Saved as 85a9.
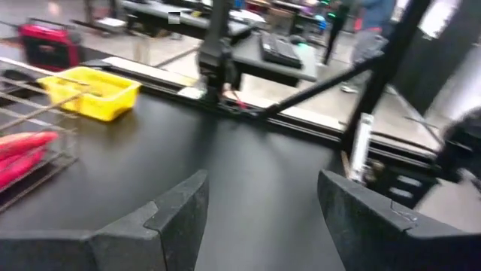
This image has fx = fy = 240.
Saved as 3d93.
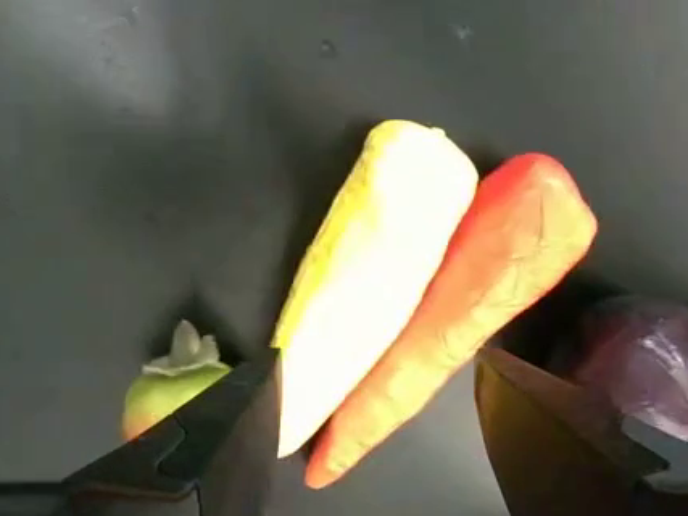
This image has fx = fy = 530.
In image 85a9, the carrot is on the left.
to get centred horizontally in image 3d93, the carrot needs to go left.
